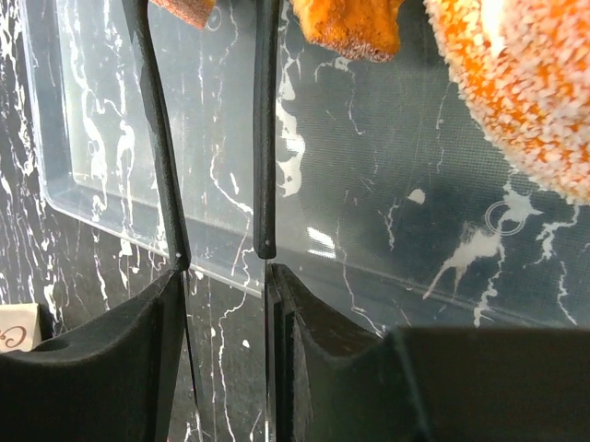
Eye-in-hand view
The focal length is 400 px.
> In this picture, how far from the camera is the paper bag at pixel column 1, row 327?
About 39.7 centimeters.
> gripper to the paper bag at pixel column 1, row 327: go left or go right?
Left.
